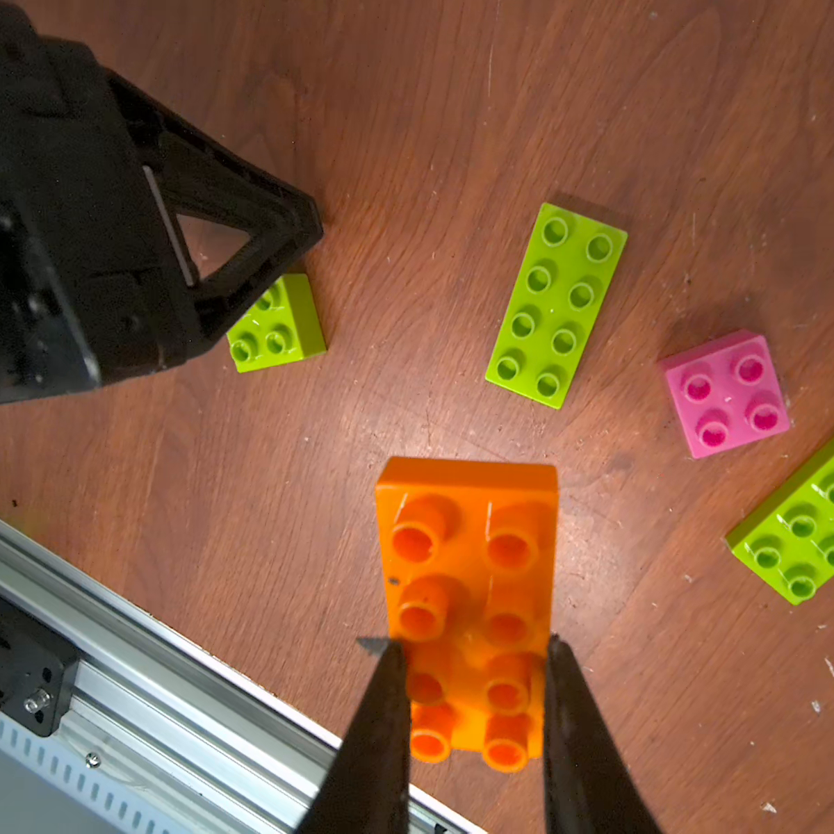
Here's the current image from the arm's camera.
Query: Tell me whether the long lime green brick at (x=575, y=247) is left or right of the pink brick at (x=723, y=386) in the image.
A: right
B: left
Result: B
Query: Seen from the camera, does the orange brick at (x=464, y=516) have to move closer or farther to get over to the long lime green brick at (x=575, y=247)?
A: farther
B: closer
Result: A
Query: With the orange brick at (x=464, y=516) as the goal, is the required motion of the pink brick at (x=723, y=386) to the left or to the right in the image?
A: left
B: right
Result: A
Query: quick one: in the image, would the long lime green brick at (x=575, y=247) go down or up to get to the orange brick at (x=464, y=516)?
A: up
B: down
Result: B
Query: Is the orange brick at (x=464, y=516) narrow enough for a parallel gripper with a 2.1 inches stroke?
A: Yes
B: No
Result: A
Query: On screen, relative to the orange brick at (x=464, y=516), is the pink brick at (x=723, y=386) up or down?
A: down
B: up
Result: B
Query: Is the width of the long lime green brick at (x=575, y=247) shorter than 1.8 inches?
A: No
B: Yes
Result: B
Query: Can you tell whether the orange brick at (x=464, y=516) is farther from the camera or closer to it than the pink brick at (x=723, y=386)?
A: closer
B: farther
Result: A
